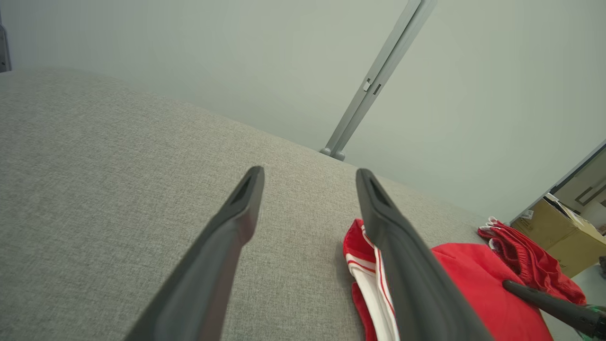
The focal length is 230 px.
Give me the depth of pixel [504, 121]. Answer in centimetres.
About 77.8 cm.

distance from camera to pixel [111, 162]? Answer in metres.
About 0.216 m.

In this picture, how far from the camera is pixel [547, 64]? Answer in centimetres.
About 68.6 cm.

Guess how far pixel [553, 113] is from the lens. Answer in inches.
About 30.3 in.

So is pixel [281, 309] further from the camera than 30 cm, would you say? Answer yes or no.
No.

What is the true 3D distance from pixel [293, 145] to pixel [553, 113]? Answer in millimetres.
About 963 mm.

